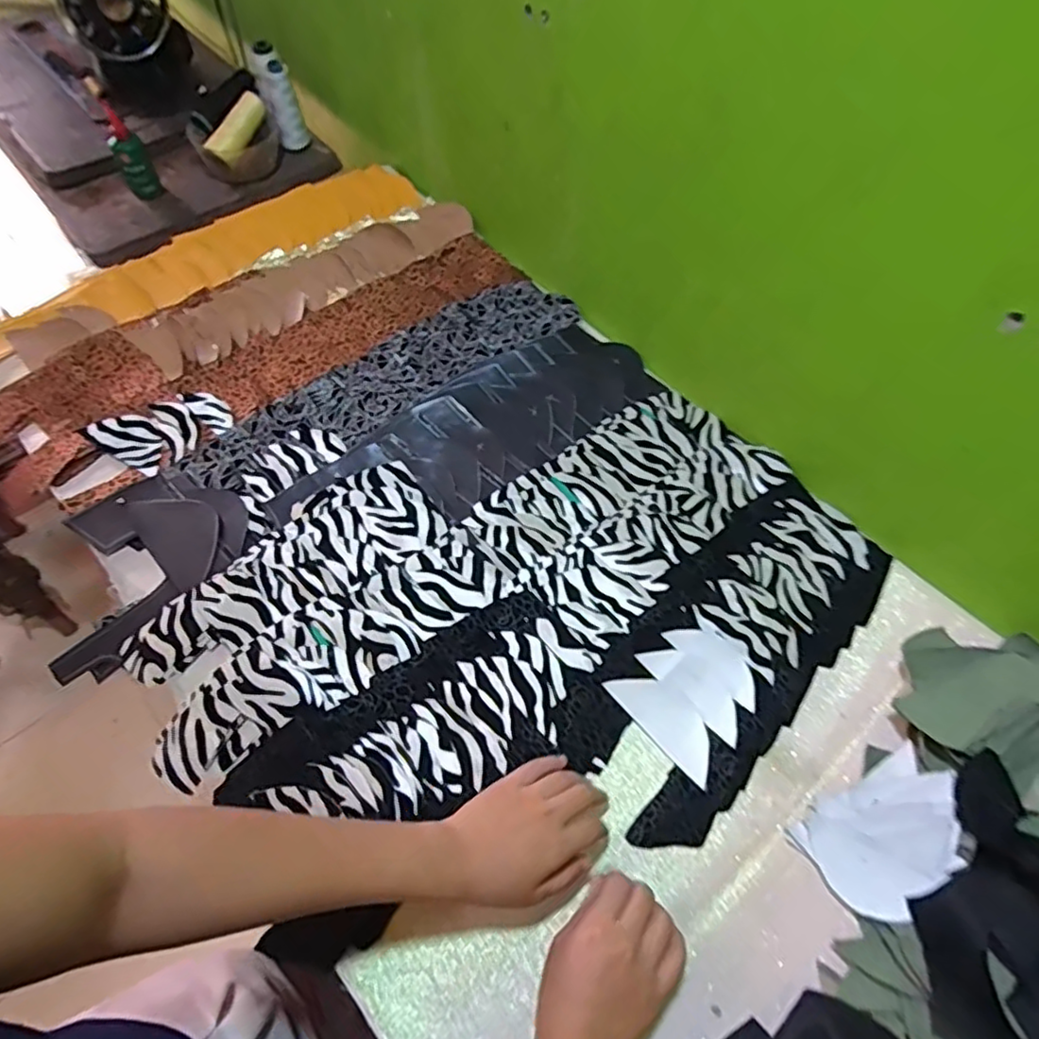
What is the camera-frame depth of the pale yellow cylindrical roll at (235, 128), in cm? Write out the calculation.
Opposite edges: (260, 98), (215, 156)
Real size across the line of sight ≈ 10.6 cm
Size in pixels = √((260 - 215)² + (156 - 98)²) = 73 px
Focal length ≈ 640 px
Depth = focal length · real size / size in pixels = 640 · 10.6 / 73 = 92.9 cm
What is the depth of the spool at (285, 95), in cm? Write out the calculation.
Opposite edges: (259, 40), (299, 152)
Real size across the line of sight ≈ 17.8 cm
Size in pixels = √((299 - 259)² + (152 - 40)²) = 119 px
Depth = focal length · real size / size in pixels = 640 · 17.8 / 119 = 95.7 cm
